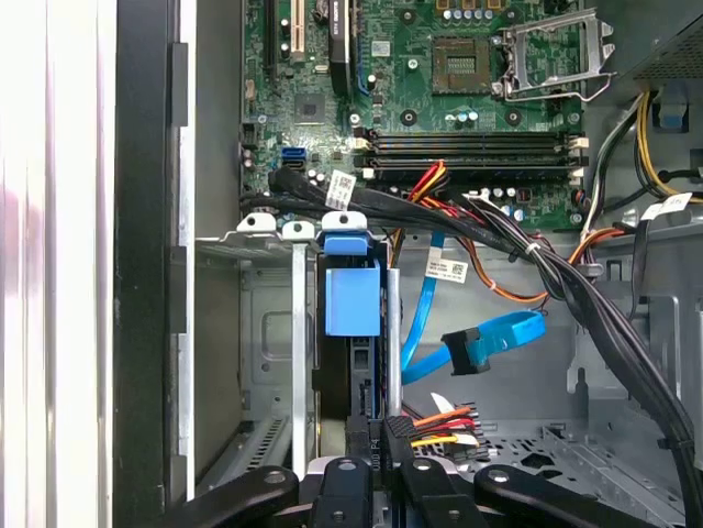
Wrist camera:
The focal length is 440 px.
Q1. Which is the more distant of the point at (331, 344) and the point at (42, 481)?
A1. The point at (42, 481).

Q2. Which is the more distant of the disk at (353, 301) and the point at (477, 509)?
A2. The disk at (353, 301).

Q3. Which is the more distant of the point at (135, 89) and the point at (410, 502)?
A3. The point at (135, 89).

